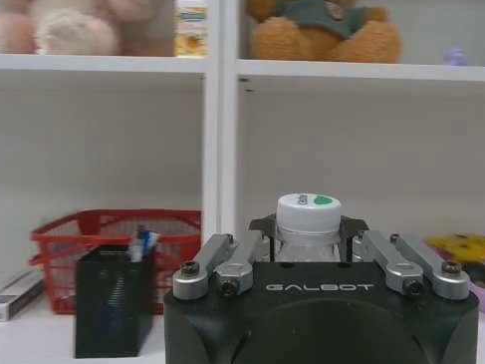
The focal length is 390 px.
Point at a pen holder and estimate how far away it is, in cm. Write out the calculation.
Location: (113, 300)
Opposite edges: (77, 301), (152, 301)
Apparent span = 152 - 77 = 75 px
Physical span ≈ 8.4 cm
Depth = focal length * physical span / apparent span = 390 * 8.4 / 75 = 43.7 cm
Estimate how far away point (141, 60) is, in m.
0.456
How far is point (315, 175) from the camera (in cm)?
70.3
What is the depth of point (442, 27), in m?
0.708
